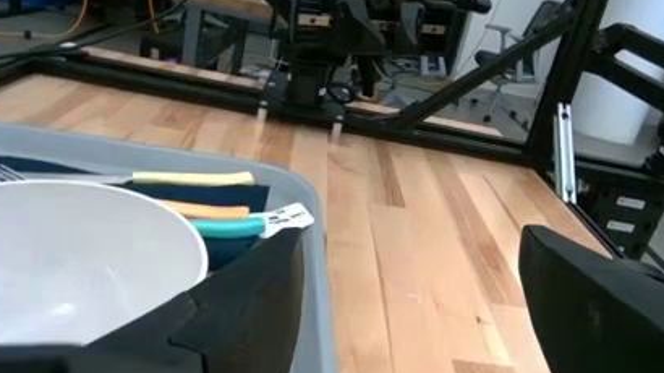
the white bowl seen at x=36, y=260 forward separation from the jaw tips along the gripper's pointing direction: 15.2 cm
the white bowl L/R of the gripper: Left
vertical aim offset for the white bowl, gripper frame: 9.4 cm down
